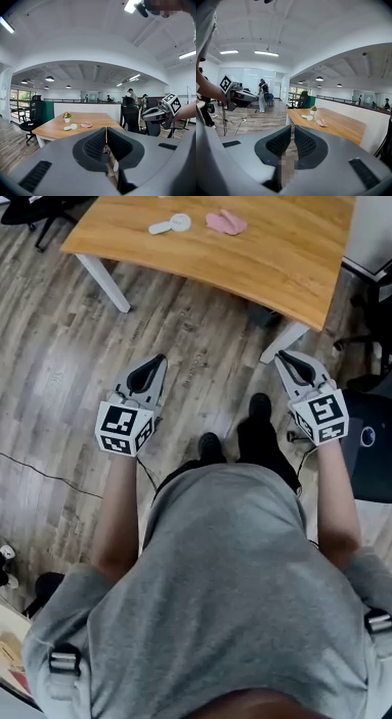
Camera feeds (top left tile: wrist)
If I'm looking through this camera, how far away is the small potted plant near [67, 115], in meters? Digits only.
0.741
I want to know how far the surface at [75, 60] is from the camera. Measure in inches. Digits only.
58.8
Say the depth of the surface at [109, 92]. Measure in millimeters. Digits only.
5396
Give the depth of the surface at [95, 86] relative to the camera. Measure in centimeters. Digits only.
542.0
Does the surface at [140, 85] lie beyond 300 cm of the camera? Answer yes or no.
Yes.
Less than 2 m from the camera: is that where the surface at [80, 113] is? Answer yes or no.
Yes.
